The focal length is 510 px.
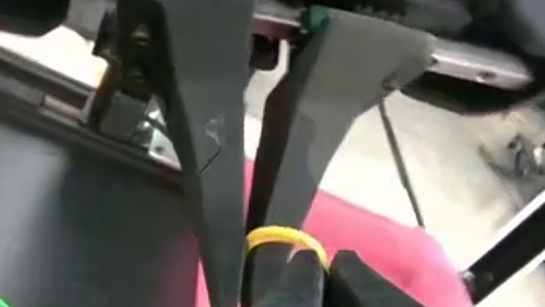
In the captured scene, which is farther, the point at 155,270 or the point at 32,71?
the point at 32,71

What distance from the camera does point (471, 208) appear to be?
119.57 inches

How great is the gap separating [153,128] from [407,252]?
0.290 metres

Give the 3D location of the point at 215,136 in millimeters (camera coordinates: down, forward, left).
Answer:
(-4, 119, 13)

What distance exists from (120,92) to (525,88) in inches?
13.77

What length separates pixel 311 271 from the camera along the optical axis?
0.303 ft

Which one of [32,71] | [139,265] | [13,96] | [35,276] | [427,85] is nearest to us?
[427,85]

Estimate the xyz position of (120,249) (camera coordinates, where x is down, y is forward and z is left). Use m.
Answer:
(0.075, 0.397, 0.118)

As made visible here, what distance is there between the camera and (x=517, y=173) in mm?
3945

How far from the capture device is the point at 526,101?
166mm

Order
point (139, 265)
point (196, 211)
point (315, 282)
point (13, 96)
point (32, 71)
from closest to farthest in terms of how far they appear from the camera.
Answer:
point (315, 282)
point (196, 211)
point (139, 265)
point (13, 96)
point (32, 71)

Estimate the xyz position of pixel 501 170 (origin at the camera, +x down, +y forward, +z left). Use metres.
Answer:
(0.135, 3.875, -1.762)

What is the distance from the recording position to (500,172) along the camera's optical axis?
12.594ft

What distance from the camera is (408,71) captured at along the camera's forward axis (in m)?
0.128

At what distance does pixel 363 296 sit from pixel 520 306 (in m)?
2.761

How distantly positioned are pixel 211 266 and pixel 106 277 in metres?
0.282

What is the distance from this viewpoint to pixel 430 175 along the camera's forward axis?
309.4 centimetres

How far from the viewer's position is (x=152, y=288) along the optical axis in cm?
38.4

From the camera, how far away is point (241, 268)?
11.8 cm

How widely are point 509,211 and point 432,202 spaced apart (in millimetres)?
848

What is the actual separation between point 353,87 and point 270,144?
0.088ft

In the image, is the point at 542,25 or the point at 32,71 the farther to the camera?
the point at 32,71

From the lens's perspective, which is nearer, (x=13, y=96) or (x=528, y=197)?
(x=13, y=96)
